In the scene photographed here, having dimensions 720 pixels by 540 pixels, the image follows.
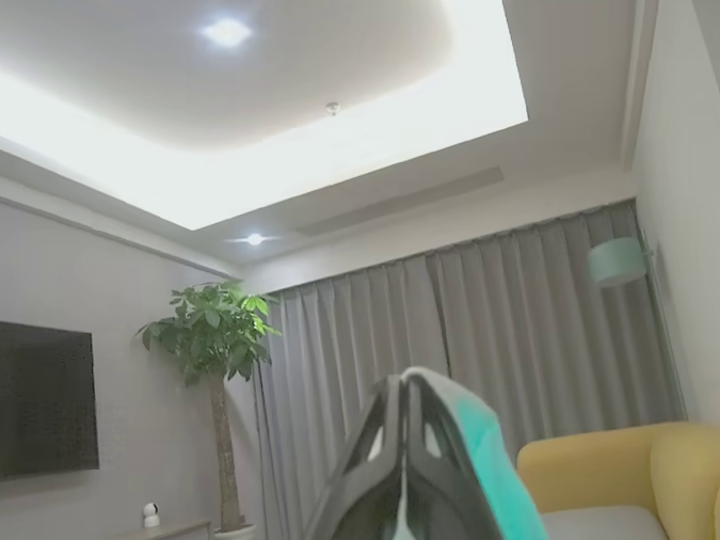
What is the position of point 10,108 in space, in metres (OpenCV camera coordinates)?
(-1.506, -0.687, 2.473)

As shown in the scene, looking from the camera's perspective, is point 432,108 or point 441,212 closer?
point 432,108

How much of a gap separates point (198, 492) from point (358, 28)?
286.8 centimetres

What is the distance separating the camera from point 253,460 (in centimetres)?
387.9

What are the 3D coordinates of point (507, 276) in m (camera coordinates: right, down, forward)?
(1.025, 0.048, 3.632)

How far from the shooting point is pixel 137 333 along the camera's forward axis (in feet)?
10.795

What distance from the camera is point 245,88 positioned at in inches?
99.83

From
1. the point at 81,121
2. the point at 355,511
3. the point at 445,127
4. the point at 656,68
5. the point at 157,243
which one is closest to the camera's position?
the point at 355,511

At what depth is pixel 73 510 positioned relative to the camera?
257.9cm

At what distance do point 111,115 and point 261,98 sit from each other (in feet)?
2.254

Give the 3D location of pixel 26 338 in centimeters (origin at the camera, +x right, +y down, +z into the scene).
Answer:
(-156.6, 32.8, 254.6)

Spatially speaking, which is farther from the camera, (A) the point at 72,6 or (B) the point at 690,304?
(B) the point at 690,304

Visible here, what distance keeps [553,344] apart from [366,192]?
159.3cm

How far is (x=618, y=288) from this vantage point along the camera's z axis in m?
3.335

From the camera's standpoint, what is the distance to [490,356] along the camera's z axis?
3.531 meters

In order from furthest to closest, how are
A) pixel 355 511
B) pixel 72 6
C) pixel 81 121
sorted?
pixel 81 121
pixel 72 6
pixel 355 511

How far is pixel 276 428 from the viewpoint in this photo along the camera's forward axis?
401.1 centimetres

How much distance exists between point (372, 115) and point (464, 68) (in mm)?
515

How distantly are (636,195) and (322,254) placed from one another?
7.304 feet

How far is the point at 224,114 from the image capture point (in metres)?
2.711

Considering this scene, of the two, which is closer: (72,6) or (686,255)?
(72,6)

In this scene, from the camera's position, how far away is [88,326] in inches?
117.33

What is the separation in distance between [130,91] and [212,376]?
5.951 ft
